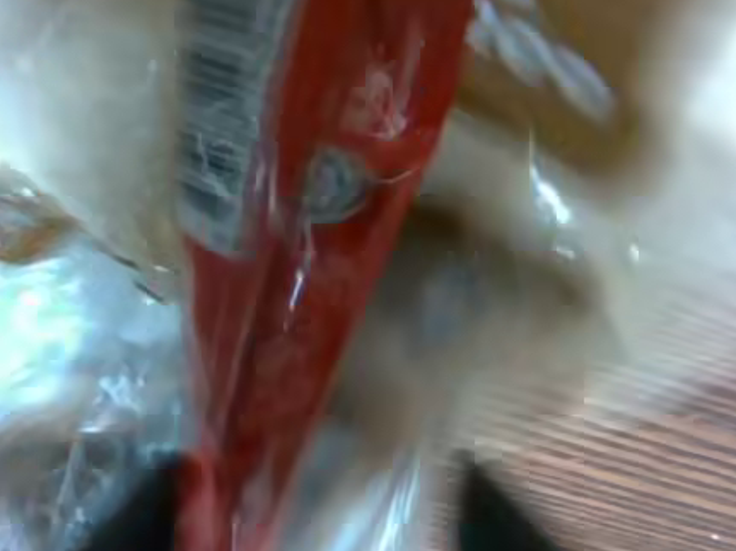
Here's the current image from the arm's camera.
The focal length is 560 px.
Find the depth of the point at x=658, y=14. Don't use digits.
eleven centimetres
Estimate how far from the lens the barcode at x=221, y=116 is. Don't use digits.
ten centimetres
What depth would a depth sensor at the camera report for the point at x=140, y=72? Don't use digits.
ten centimetres
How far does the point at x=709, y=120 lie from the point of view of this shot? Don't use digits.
twelve centimetres
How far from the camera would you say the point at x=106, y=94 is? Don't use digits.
ten centimetres
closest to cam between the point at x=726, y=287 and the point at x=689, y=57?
the point at x=689, y=57
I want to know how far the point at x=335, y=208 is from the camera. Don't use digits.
eleven centimetres
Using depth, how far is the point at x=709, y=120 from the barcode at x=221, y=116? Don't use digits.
ten centimetres
